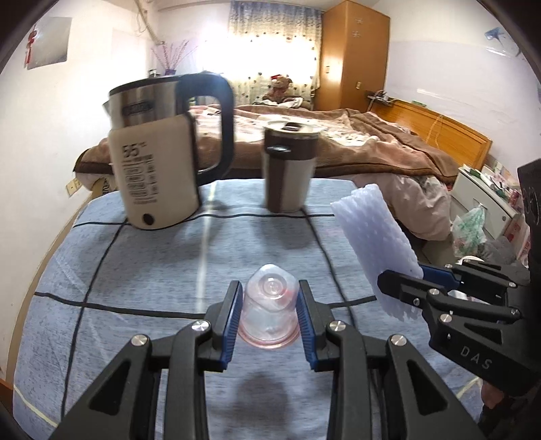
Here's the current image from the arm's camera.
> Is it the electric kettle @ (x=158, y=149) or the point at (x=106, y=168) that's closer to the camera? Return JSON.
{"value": "electric kettle @ (x=158, y=149)"}
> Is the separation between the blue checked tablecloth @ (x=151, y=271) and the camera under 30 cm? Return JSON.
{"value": true}
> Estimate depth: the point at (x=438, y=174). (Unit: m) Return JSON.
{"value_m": 0.765}
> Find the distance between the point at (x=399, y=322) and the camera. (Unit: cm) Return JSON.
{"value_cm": 18.4}
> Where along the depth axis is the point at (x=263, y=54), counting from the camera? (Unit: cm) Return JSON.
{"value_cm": 191.6}
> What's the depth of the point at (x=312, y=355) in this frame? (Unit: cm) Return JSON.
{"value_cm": 6.7}
